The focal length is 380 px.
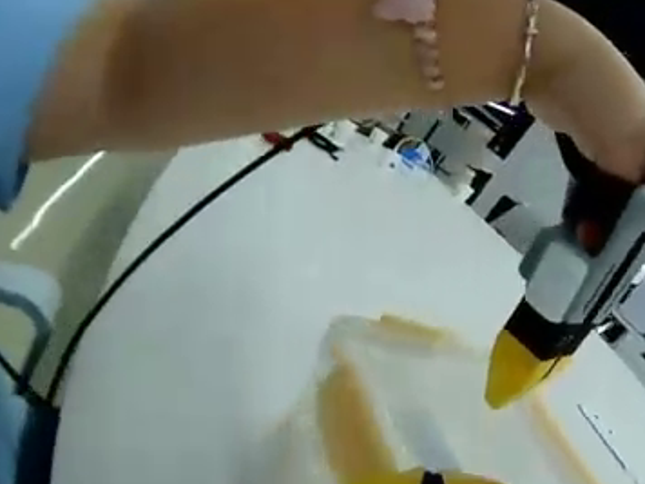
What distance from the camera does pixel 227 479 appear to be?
0.159m

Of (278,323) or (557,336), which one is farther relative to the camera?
(278,323)

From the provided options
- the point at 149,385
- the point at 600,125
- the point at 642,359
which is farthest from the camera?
the point at 642,359

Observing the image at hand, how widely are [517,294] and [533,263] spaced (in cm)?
72.2

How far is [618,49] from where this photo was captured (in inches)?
91.73

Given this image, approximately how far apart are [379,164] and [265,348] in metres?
1.103

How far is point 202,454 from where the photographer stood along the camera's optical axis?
0.544 feet

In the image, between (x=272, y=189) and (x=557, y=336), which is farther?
(x=272, y=189)

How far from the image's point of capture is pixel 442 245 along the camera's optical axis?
2.548 feet

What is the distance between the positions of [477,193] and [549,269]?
3.952 m

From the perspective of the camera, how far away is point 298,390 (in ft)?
0.778

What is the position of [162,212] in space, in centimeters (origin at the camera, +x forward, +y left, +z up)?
(34.7, 15.7, 3.2)

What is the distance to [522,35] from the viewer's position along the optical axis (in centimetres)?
11.6

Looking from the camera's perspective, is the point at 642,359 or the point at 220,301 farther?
the point at 642,359

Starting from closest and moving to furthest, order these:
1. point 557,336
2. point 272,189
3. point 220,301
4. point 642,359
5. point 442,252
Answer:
point 557,336
point 220,301
point 272,189
point 442,252
point 642,359

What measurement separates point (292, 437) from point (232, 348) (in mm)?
73

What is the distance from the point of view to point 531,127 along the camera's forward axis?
3.367 meters

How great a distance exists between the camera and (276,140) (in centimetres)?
75.5

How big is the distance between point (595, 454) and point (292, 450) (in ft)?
1.253

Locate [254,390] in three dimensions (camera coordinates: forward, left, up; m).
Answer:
(0.221, 0.045, -0.088)

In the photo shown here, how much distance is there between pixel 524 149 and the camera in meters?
3.341

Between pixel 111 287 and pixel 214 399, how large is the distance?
0.109 metres

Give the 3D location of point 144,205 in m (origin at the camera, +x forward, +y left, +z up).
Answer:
(0.344, 0.176, 0.041)
